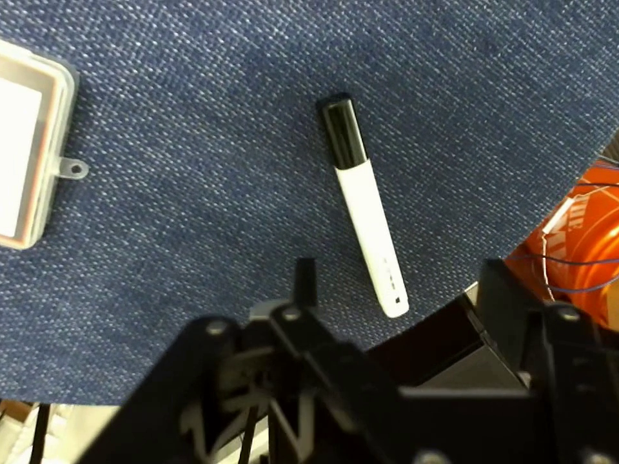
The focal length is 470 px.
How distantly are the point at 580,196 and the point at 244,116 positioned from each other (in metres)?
0.977

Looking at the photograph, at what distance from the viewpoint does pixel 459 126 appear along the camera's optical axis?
254 mm

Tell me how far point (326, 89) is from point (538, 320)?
154 millimetres

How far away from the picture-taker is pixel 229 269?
27.9cm

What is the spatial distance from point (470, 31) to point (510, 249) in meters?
0.138

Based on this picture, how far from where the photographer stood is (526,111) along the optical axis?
25.5 centimetres

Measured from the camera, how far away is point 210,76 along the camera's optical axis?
226 mm

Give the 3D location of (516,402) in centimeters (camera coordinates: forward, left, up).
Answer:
(9.3, -4.1, -3.4)

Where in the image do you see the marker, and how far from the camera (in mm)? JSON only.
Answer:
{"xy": [365, 212], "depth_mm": 257}

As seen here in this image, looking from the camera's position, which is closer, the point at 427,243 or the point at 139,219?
the point at 139,219

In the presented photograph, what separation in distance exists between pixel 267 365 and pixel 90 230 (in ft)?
0.590

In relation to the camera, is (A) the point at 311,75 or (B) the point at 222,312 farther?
(B) the point at 222,312

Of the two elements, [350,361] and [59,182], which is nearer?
[350,361]

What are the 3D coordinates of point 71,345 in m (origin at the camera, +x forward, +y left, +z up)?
(0.293, 0.147, -0.071)

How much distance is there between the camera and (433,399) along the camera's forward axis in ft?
0.306

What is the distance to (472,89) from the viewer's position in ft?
0.804

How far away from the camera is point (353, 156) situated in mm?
241

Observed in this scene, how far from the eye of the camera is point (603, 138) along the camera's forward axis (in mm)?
269
